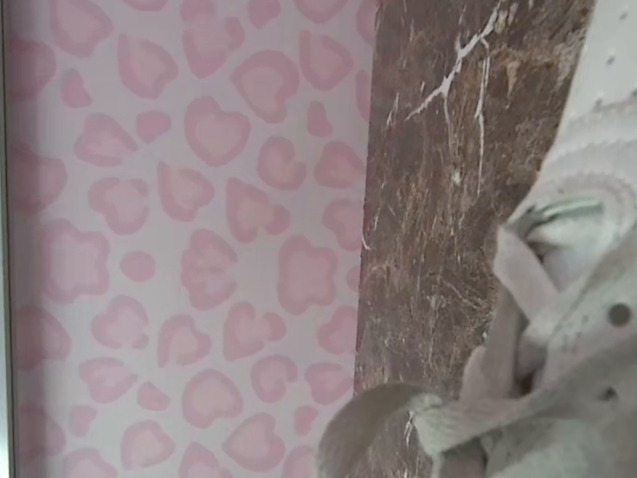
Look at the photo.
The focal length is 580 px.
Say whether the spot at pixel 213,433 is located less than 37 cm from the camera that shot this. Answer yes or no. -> No.
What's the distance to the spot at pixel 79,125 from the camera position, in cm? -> 70.3 cm.
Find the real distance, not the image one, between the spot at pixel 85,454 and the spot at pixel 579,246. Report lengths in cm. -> 74.1 cm.
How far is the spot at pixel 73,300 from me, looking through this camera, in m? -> 0.711 m.
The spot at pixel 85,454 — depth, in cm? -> 71.8 cm.
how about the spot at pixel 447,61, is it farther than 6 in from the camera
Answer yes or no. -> Yes.
